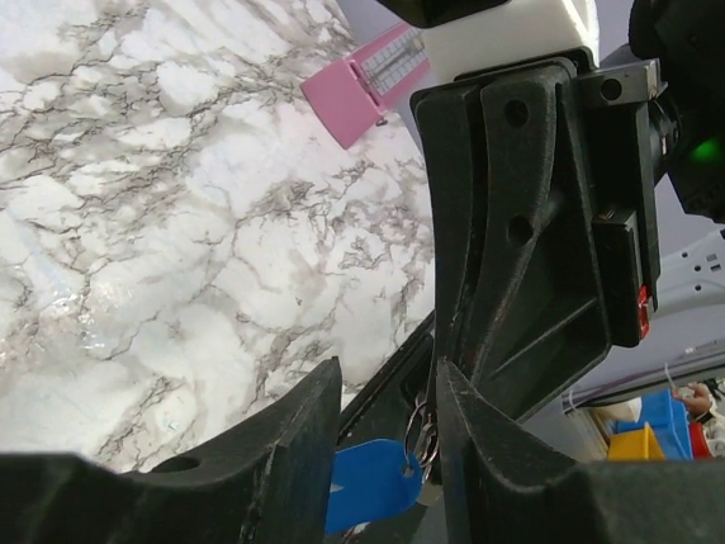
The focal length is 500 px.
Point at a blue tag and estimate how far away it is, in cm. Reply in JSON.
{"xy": [373, 488], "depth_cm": 13.8}
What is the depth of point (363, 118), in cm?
60.3
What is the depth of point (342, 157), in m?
0.62
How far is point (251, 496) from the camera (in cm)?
6.6
